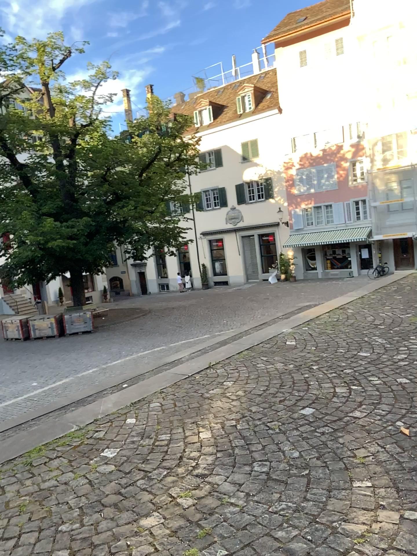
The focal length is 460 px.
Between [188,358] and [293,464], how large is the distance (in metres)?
2.45

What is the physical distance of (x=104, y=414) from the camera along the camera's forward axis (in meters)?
3.66

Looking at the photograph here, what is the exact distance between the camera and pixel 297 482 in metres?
2.44

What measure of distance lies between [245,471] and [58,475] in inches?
43.7

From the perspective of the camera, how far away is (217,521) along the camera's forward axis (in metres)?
2.20

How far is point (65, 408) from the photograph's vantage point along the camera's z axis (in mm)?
3701

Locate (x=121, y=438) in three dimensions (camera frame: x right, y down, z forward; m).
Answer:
(-0.59, 1.15, 3.19)

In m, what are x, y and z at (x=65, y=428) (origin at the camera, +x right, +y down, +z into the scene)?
(-1.05, 1.15, 3.42)

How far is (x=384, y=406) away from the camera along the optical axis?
3.28m

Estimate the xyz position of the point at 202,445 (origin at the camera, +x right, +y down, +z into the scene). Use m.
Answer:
(-0.04, 1.11, 2.97)

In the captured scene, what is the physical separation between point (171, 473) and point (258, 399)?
3.95 ft

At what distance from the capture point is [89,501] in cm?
245

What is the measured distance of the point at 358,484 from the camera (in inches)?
93.1

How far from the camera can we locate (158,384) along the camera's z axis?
4.26 metres

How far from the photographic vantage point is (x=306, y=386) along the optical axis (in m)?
3.85
